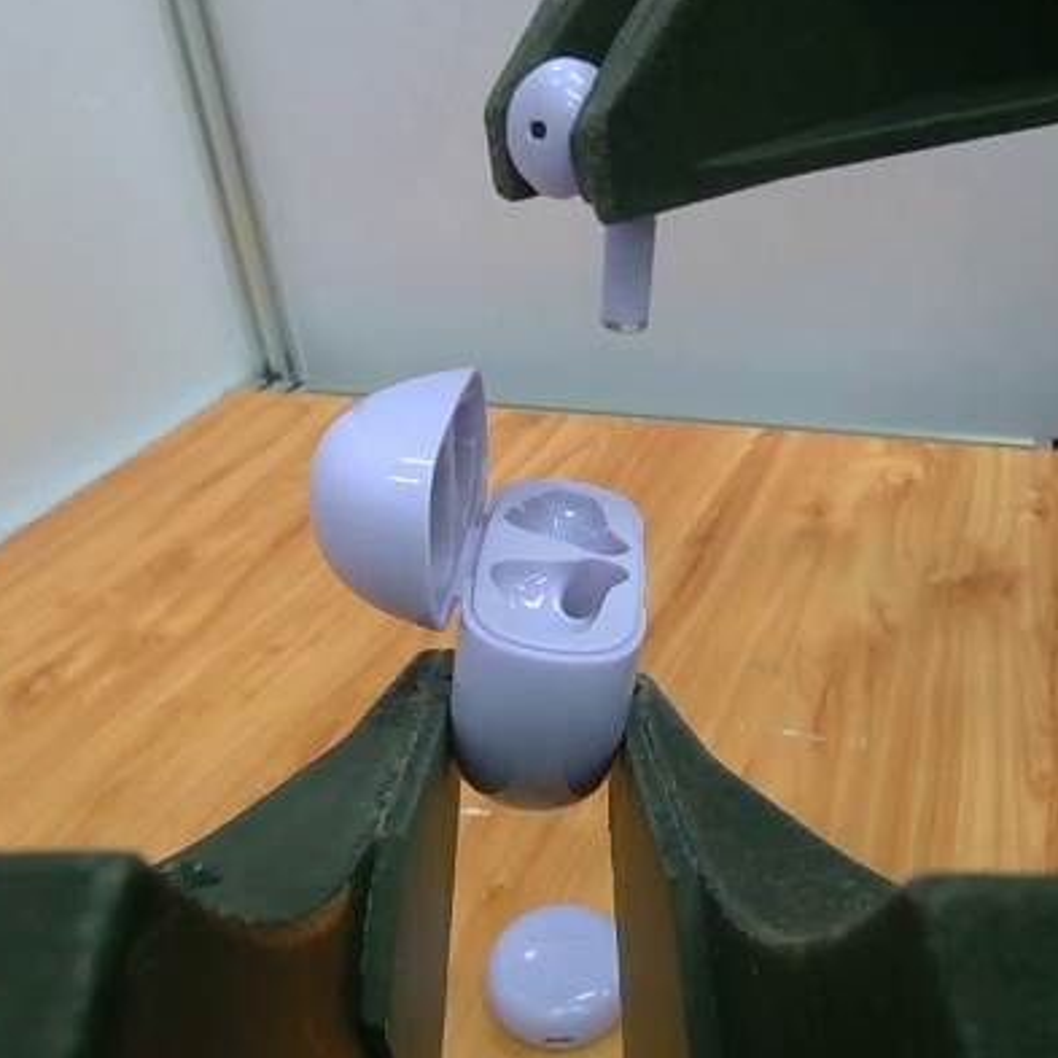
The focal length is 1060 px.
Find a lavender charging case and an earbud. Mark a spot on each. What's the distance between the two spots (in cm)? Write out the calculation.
Lavender charging case: pixel (539, 569), depth ≈ 12.1 cm
Earbud: pixel (545, 100), depth ≈ 12.2 cm
Gap across the image ≈ 5.4 cm
Depth gap = 12.2 − 12.1 = 0.1 cm
Straight-line distance = √(gap across the image² + depth gap²) = √(5.4² + 0.1²) = 5.4 cm
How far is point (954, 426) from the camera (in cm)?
75.5
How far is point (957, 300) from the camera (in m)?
0.71
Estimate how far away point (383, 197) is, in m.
0.84
